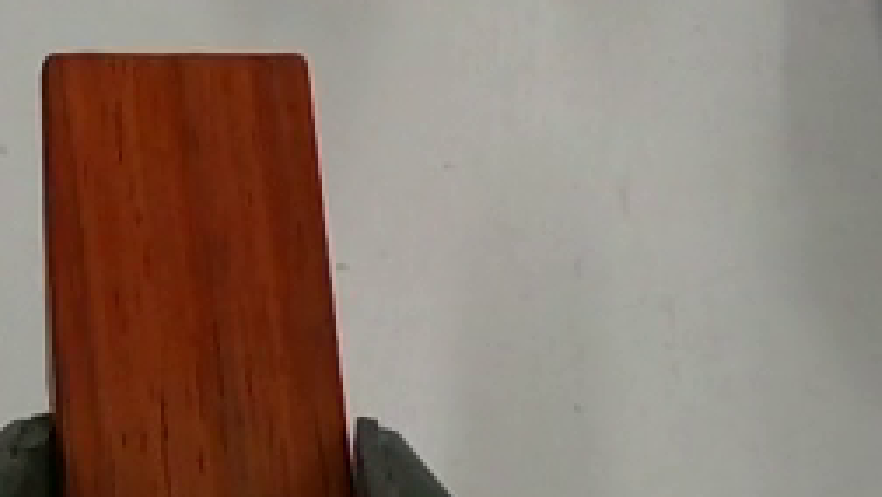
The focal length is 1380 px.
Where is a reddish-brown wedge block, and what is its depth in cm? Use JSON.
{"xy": [190, 299], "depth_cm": 14.3}
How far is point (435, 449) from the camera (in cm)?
35.1
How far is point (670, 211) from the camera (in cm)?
36.9
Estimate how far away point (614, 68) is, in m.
0.384
